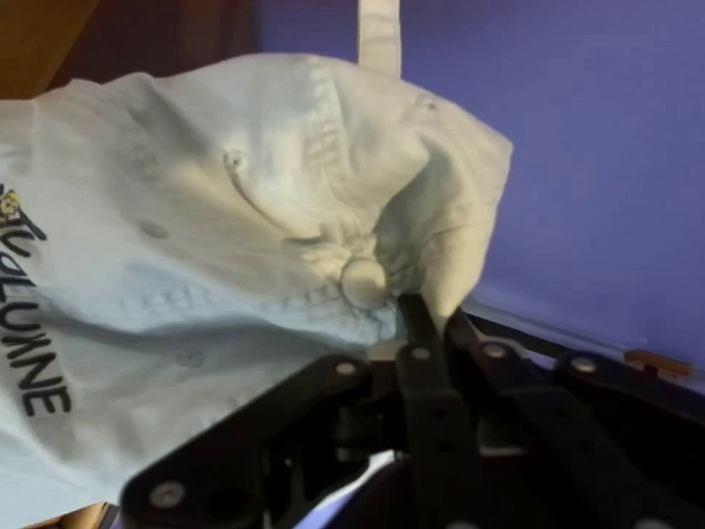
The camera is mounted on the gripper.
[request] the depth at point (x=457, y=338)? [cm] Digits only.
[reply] 13.8
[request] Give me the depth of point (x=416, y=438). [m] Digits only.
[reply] 0.090
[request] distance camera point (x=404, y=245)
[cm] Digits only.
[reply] 16.8
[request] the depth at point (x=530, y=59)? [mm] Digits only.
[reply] 577
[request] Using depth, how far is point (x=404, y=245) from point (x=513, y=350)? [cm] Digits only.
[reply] 5.0
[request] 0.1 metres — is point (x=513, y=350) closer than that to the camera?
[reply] no
